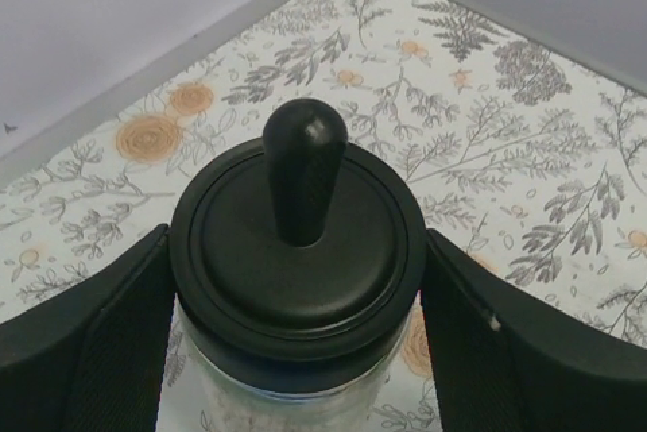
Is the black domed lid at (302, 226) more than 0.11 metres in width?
no
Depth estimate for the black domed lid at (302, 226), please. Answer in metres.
0.124
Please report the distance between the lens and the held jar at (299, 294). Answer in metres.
0.124
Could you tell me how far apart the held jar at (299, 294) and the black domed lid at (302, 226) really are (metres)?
0.015
